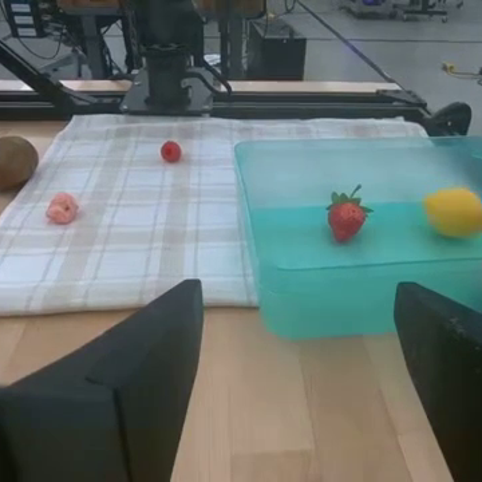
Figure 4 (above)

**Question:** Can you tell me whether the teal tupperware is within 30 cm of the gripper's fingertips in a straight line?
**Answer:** Yes.

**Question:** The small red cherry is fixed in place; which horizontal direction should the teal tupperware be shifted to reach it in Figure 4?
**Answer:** Left.

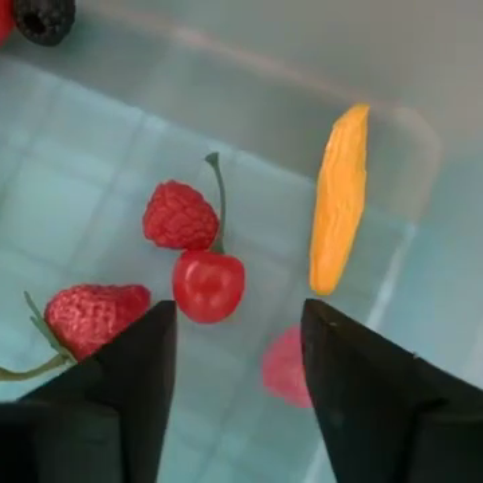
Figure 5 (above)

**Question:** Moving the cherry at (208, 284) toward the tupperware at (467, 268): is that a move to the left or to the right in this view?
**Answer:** Right.

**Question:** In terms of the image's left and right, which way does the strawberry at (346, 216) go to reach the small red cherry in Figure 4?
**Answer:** Left.

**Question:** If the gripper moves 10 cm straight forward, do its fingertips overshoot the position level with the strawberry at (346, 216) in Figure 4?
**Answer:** No.

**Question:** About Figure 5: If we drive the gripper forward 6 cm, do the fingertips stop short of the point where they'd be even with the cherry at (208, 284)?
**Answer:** No.

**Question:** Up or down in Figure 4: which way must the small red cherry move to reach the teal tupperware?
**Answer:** Down.

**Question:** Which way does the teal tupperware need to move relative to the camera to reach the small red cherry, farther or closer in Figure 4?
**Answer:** Farther.

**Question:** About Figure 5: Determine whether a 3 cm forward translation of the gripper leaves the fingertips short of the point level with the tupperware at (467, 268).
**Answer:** Yes.

